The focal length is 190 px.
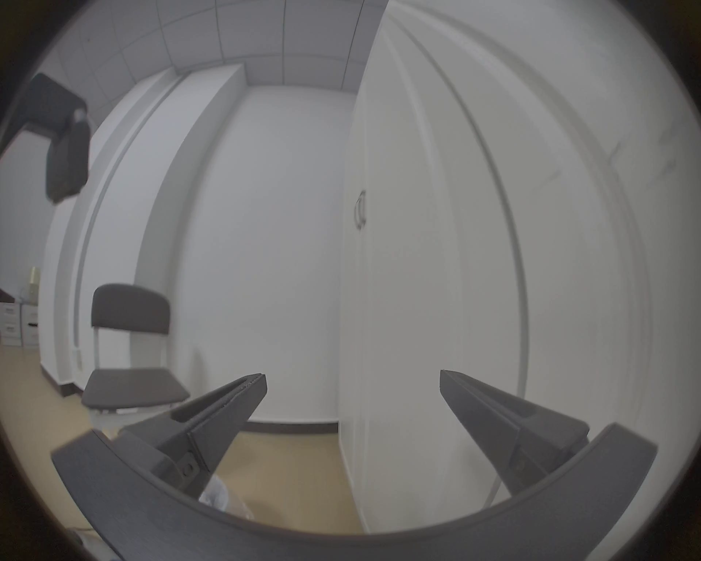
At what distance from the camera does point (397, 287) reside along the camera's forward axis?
1.010 ft

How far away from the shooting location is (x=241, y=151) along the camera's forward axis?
1091 millimetres

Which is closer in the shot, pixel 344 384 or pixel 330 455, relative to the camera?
pixel 344 384

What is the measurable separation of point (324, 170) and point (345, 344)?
1.135m

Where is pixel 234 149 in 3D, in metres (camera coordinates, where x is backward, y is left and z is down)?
(-1.082, 0.857, -0.975)

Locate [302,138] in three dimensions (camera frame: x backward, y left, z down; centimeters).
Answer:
(-120.6, 36.6, -108.9)

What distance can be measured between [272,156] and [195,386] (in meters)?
1.571

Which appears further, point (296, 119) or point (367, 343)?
point (296, 119)

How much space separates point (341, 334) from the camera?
0.791 meters

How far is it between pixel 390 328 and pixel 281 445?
1030 mm

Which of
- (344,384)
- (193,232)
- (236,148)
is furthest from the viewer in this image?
(236,148)

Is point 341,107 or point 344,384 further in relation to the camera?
point 341,107

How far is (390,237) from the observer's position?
1.136 ft

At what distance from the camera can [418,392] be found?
215 mm

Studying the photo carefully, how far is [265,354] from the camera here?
94.5cm

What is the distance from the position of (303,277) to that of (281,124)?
127.8 centimetres

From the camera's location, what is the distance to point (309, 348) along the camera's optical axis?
100.0cm

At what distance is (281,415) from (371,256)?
1046 mm

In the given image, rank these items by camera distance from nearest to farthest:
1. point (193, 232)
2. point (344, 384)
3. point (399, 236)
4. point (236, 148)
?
point (399, 236)
point (344, 384)
point (193, 232)
point (236, 148)

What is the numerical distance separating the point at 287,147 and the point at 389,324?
145.1 cm

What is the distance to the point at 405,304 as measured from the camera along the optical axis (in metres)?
0.274

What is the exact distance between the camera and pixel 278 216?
107.9 centimetres

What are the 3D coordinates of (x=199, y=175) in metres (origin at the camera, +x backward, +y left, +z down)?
(-1.002, 1.069, -0.751)
